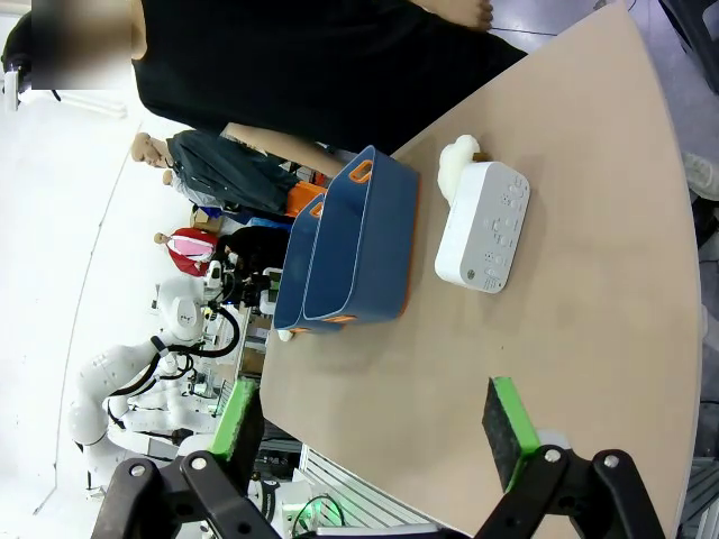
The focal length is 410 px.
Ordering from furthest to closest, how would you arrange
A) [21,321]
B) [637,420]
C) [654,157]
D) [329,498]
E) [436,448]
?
[21,321]
[329,498]
[436,448]
[654,157]
[637,420]

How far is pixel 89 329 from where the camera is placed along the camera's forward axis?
3.523 metres

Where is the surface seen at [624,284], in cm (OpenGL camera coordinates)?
(22.5, -0.6, -29.6)

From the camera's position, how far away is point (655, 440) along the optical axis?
231 mm

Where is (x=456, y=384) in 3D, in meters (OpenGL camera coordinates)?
(0.112, -0.125, -0.453)

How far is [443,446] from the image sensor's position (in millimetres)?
441

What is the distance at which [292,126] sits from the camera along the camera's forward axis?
760 millimetres

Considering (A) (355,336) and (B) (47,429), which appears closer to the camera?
(A) (355,336)

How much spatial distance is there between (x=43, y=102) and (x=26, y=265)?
1.918 m

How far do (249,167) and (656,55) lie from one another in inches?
75.03

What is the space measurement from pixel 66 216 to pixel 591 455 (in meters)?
4.688

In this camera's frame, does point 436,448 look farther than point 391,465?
No

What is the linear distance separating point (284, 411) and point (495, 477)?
68.4 cm

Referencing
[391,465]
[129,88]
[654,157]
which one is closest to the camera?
[654,157]

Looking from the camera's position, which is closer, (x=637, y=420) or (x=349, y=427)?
(x=637, y=420)

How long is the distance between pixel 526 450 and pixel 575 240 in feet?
1.040

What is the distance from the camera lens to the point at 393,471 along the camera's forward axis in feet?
1.659

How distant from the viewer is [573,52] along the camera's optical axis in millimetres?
395

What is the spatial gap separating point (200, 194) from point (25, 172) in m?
3.069

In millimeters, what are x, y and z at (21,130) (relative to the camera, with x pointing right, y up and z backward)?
(-3816, 1655, -3202)

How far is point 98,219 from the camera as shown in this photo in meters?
3.695

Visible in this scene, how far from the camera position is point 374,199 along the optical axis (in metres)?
0.589

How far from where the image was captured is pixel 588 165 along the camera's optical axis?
356mm
